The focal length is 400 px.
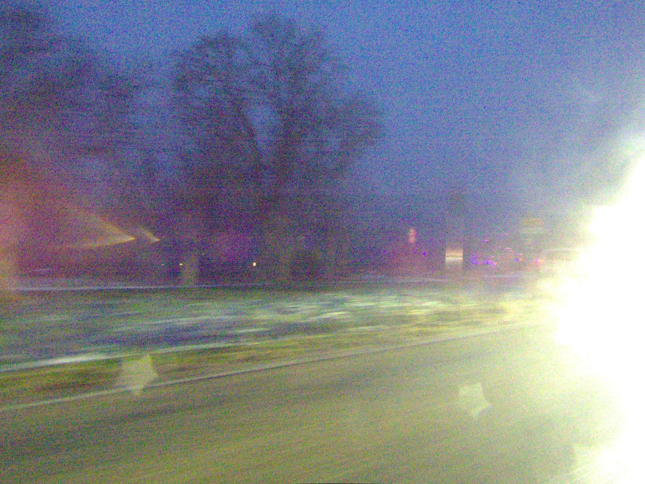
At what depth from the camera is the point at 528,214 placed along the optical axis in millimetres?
14508

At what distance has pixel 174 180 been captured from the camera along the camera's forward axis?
483 inches

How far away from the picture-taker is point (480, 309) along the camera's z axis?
819cm

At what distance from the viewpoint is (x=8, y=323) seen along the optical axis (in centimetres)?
738

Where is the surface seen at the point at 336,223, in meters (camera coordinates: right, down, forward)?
(0.77, -0.97, 21.31)

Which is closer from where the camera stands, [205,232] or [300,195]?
[300,195]

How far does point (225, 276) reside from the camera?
2243cm

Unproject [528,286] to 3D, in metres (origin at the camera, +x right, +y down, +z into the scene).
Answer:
(6.96, 1.44, 13.05)

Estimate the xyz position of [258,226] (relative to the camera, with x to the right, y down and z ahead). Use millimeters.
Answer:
(-3771, -917, 23865)

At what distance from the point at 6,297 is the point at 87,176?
180 inches

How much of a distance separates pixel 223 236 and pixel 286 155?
8.16 meters

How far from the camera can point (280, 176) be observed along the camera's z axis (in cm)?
1631

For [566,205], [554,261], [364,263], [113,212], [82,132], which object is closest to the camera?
[82,132]

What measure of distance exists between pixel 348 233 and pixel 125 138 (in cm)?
1206

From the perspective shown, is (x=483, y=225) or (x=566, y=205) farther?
(x=483, y=225)

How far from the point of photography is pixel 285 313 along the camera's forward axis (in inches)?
319

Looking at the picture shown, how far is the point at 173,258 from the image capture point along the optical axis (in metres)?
13.0

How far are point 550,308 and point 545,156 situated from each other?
7.38 metres

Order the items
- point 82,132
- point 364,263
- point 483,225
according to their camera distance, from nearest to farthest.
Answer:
point 82,132
point 483,225
point 364,263

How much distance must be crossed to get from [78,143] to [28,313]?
5.18 meters

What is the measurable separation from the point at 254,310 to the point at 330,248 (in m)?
12.6

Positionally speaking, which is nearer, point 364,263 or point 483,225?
point 483,225

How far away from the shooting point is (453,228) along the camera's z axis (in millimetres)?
8014
